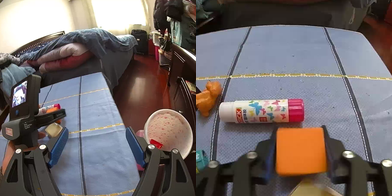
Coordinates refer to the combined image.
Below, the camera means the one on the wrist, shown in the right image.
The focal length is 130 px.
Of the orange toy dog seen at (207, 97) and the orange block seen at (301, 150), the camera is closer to the orange block.
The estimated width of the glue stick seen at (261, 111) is 2.2 cm.
